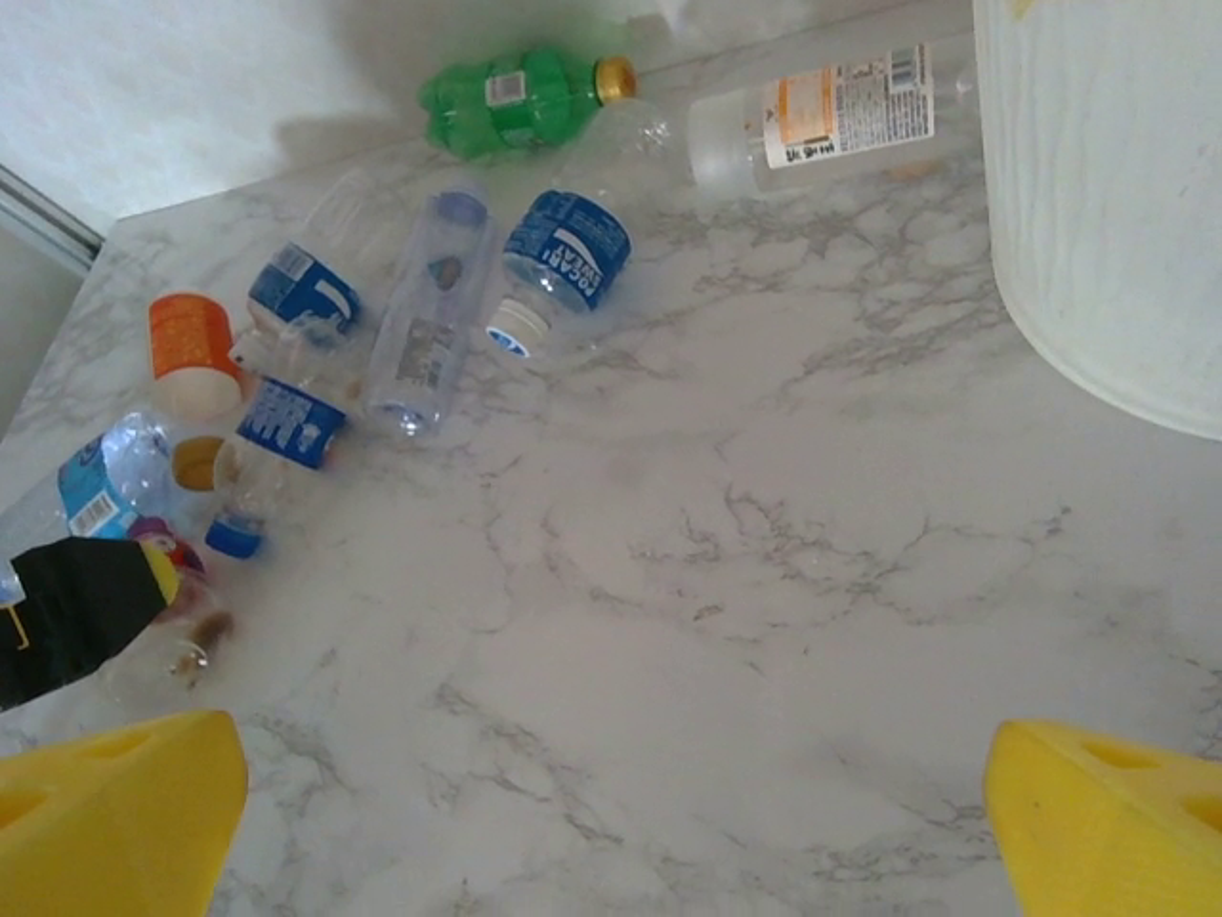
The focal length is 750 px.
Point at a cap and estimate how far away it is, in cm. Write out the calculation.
Location: (520, 329)
Edges: (493, 313), (541, 345)
Apparent size = sqrt((541 - 493)^2 + (345 - 313)^2) = 58 px
Real size: about 3.2 cm
Depth = focal length * real size / apparent size = 750 * 3.2 / 58 = 41.4 cm
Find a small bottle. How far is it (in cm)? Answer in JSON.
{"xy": [527, 100], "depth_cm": 49.8}
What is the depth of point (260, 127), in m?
0.637
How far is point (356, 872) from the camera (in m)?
0.365
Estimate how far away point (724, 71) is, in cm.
50.5
